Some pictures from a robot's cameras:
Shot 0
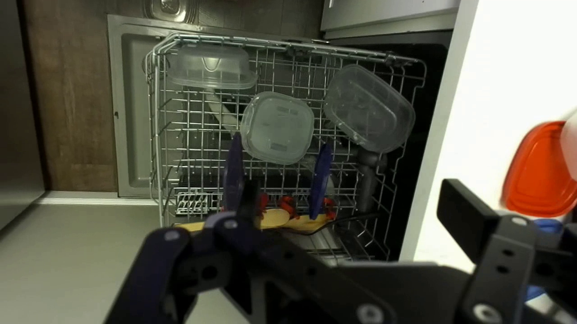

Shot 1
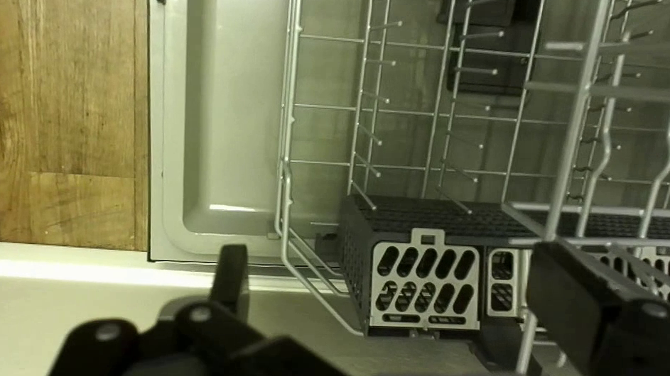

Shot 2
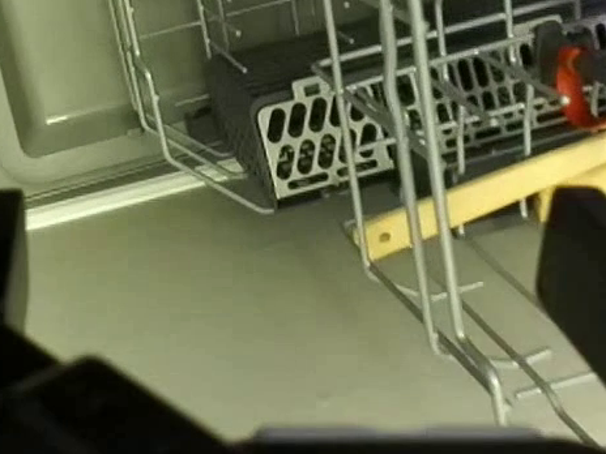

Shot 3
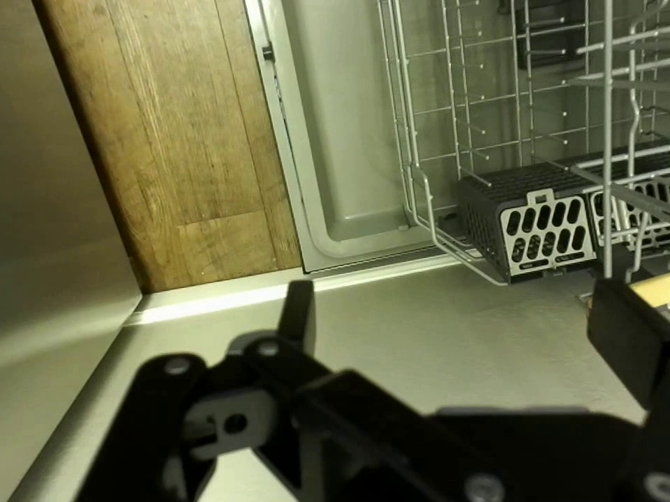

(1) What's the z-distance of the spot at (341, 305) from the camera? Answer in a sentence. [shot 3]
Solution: The depth of the spot at (341, 305) is 0.714 metres.
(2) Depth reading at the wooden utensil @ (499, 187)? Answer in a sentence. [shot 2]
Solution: The wooden utensil @ (499, 187) appears at a camera distance of 0.462 metres.
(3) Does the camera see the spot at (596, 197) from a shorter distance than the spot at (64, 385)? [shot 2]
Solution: No.
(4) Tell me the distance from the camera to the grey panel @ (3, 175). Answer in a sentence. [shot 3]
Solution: Looking through the camera, the grey panel @ (3, 175) is about 0.546 metres away.
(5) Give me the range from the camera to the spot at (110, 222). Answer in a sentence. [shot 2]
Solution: Relative to the camera, the spot at (110, 222) sits at a depth of 0.914 metres.
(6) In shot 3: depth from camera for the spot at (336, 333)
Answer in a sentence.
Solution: From the lens, the spot at (336, 333) is about 0.660 metres away.
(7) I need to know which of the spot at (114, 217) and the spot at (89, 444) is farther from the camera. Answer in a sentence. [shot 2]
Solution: Given the spot at (114, 217) and the spot at (89, 444), the farther one from the lens is the spot at (114, 217).
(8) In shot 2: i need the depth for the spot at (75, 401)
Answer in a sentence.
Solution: The spot at (75, 401) has a depth from the camera of 0.092 metres.
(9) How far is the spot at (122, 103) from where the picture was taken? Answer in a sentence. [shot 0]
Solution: The spot at (122, 103) is at a depth of 1.029 metres.
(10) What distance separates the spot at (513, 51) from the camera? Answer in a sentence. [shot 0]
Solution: The distance between the lens and the spot at (513, 51) is 0.464 metres.
